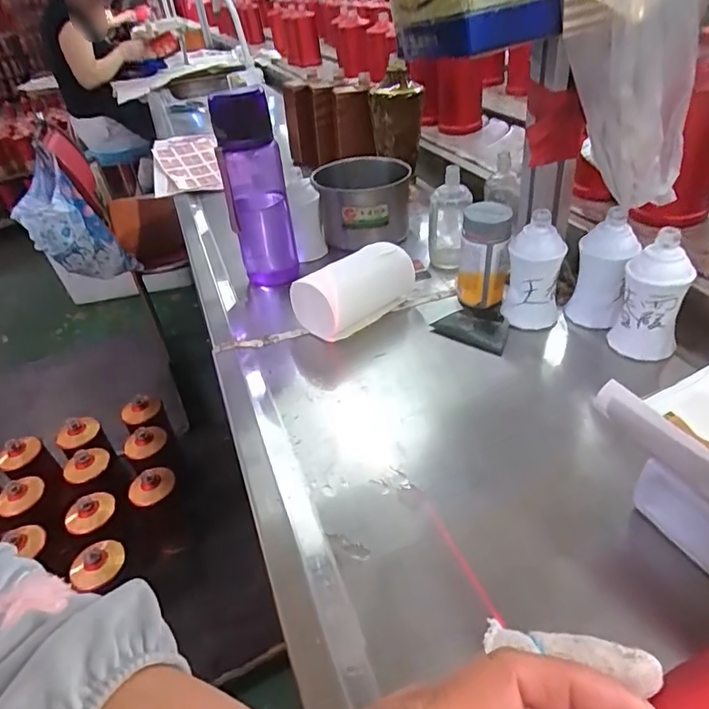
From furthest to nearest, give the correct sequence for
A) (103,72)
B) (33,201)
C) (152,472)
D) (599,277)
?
(103,72), (33,201), (152,472), (599,277)

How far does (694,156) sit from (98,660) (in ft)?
2.421

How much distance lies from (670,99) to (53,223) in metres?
1.238

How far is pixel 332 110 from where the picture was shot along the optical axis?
3.238 ft

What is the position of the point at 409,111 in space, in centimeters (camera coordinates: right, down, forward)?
(9.1, -40.2, 86.7)

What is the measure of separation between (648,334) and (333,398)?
0.305 meters

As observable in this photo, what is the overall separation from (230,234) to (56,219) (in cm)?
44.2

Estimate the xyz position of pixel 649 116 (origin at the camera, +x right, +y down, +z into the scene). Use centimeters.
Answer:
(23.7, -19.1, 42.2)

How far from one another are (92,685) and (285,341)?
0.395 m

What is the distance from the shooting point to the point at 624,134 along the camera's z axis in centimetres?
43.2

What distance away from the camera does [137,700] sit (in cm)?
22.2

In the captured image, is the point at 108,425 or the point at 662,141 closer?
the point at 662,141

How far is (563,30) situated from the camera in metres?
0.428

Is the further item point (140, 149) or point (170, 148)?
point (140, 149)

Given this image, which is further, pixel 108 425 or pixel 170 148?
pixel 108 425

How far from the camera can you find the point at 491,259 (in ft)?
1.840

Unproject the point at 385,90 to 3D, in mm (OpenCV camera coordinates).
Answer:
(51, -435, 864)

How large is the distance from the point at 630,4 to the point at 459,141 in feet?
2.224

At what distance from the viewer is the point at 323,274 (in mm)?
591

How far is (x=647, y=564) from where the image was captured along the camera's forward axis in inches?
13.84

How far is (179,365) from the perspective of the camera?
1.673 metres

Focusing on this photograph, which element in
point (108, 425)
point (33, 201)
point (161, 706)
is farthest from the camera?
point (108, 425)

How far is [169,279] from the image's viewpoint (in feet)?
6.952
